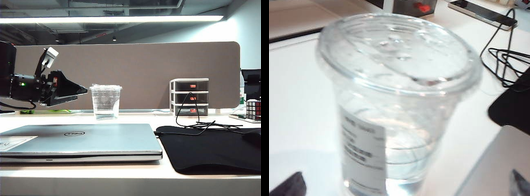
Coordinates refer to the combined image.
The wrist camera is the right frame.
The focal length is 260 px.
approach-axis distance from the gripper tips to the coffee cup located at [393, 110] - 1.5 in
